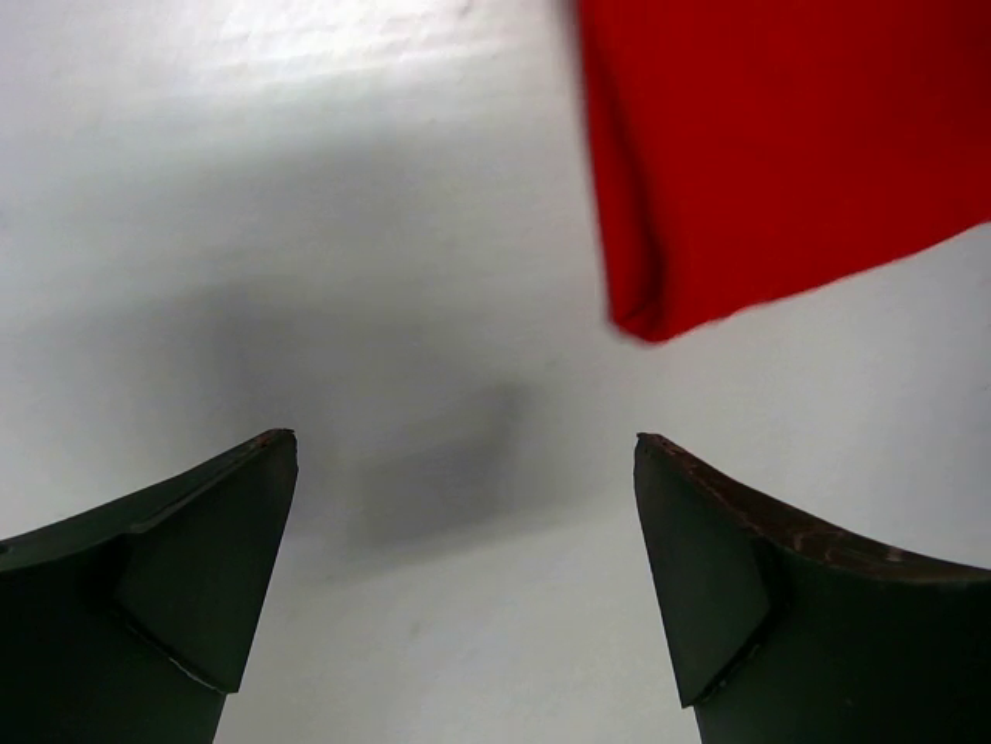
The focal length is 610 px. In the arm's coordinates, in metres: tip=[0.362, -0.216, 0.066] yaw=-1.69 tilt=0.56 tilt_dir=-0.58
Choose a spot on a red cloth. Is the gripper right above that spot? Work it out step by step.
Red cloth: pixel (785, 146)
Going straight down, the gripper lands at: (423, 367)
Error right in the picture ≈ 0.119 m
Error up in the picture ≈ 0.067 m
Picture right, in the arm's axes = (cos(yaw), sin(yaw)) = (cos(-1.69), sin(-1.69)) = (-0.119, -0.993)
Picture up, in the arm's axes = (-sin(yaw), cos(yaw)) = (0.993, -0.119)
Move = error right · picture right + error up · picture up = 0.119 · (-0.119, -0.993) + 0.067 · (0.993, -0.119) = (0.052, -0.126) m
New position = tip + move = (0.362, -0.216) + (0.052, -0.126) = (0.414, -0.342) m
Length of the move = √(0.052² + (-0.126)²) = 0.136 m
Lined up (within 0.02 m)? 0.136 ≥ 0.02, so no
